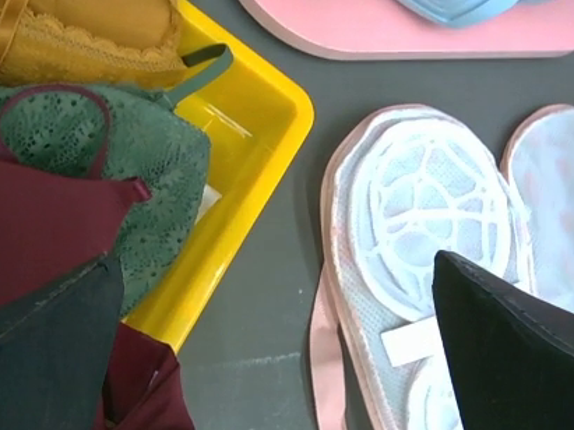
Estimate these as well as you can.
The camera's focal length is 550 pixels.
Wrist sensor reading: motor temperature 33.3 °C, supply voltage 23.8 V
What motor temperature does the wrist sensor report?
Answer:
The motor temperature is 33.3 °C.
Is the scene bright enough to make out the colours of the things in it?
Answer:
Yes, the lighting is bright enough to show the colours clearly.
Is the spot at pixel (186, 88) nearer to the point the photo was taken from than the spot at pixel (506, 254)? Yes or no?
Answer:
Yes
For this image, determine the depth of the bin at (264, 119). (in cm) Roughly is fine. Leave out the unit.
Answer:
35
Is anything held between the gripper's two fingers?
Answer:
No, nothing is held
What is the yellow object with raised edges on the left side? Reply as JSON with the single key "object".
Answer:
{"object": "bin"}
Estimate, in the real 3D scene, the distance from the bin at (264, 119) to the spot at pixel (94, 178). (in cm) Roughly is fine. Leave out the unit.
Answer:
12
